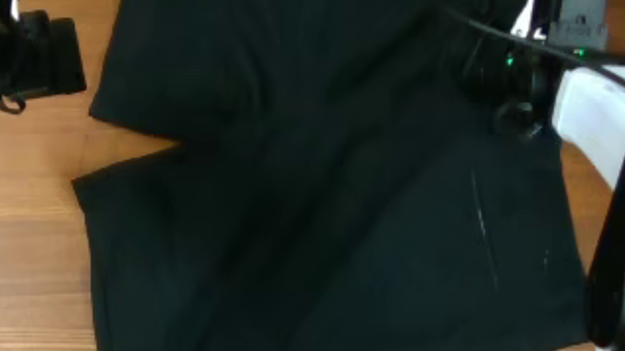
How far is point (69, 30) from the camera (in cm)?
79.3
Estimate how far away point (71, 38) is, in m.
0.786
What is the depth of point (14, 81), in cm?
75.5
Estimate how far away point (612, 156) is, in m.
0.635
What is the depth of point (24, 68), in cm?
75.1
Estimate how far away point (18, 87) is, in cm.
76.0
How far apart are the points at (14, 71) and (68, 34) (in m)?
0.080
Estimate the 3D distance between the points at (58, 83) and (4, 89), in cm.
4.5
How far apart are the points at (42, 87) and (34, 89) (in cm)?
0.8
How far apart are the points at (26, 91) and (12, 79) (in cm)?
2.1
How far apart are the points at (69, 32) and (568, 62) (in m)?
0.419
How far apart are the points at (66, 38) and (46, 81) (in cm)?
5.5
